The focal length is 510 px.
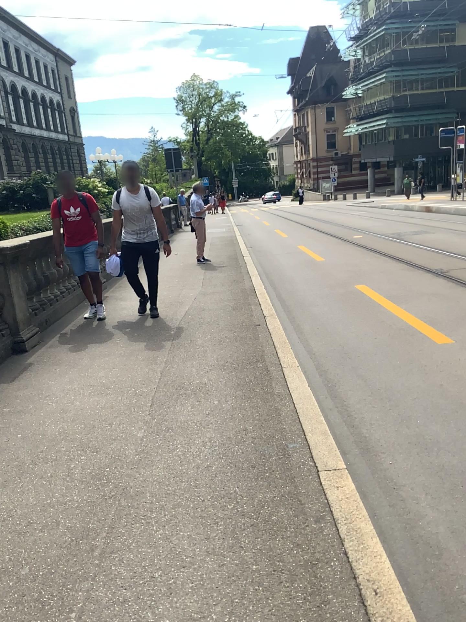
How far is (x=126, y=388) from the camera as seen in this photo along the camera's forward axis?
4203mm

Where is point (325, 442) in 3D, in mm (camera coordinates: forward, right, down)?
(3059, 555, 820)

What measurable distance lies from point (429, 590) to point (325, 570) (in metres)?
0.41

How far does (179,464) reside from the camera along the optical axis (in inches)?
115

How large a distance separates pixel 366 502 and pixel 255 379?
1773 millimetres

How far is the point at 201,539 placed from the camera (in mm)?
2244

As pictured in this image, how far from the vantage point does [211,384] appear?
13.8 ft

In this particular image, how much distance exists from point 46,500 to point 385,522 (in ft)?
5.52

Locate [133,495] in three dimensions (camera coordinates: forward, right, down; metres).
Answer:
(2.62, -0.50, 0.98)

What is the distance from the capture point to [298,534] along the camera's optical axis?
223cm

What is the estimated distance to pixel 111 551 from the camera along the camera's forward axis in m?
2.19

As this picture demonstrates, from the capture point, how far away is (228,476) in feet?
9.06

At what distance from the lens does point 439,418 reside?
11.5ft

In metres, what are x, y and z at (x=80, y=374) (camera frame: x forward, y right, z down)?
(4.65, -1.37, 0.63)

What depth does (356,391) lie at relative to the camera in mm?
4062

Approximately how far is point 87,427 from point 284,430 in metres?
1.33

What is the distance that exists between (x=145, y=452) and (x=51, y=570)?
1037 millimetres

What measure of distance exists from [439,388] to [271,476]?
1.96 meters
